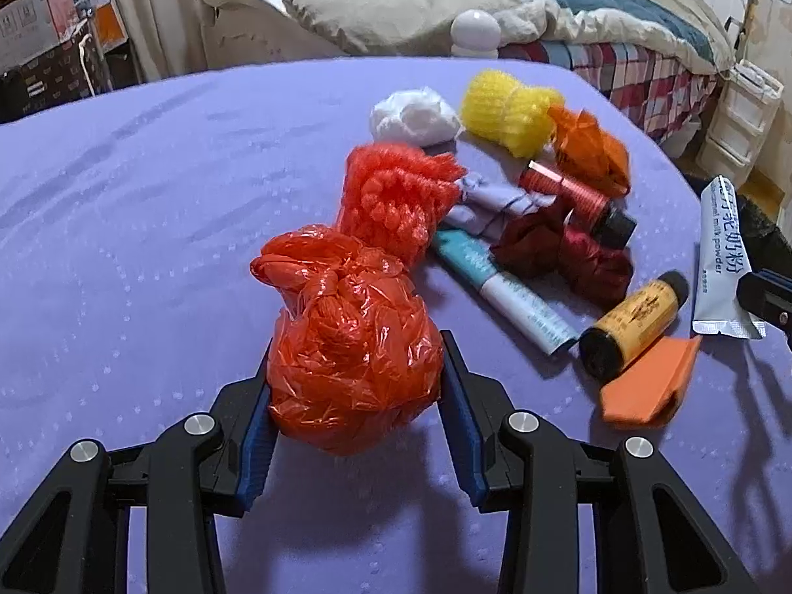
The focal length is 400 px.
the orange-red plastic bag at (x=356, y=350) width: 4 centimeters
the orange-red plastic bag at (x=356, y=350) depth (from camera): 9 centimeters
